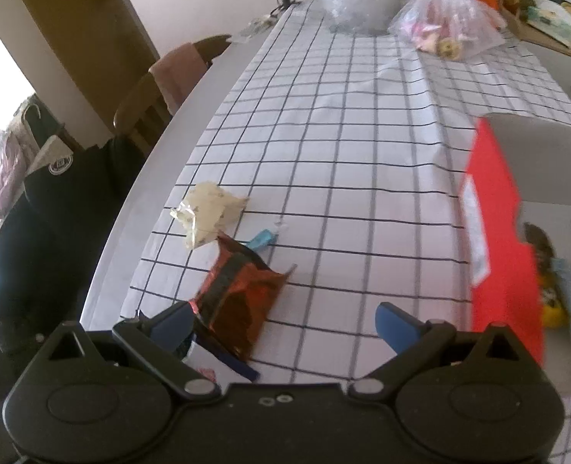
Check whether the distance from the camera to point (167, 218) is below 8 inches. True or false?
False
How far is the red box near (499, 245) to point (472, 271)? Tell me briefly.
Looks like 2.4 inches.
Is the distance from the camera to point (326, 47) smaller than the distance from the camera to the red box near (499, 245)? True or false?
False
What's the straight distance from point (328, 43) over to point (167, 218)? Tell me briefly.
About 19.6 inches, straight-line.
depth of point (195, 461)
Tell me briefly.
Maybe 1.4 inches.
